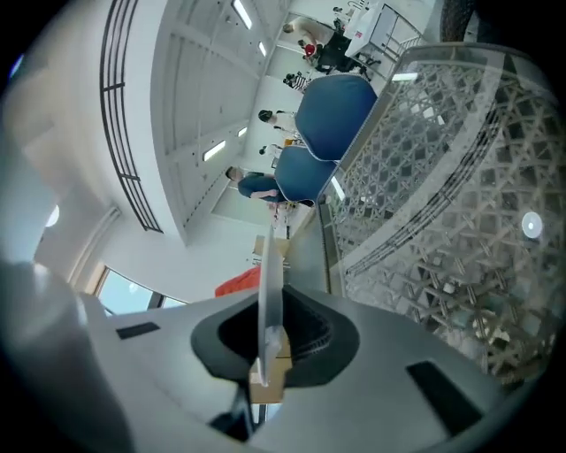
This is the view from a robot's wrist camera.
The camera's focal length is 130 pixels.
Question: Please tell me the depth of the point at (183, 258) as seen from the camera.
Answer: The depth is 107.3 in.

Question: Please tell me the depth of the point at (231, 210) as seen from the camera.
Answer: The depth is 169.0 in.

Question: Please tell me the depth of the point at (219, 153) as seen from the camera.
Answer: The depth is 161.1 in.

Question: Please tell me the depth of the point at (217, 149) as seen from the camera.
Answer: The depth is 120.1 in.

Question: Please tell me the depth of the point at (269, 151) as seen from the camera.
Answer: The depth is 170.6 in.

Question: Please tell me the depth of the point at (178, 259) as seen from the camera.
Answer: The depth is 104.5 in.

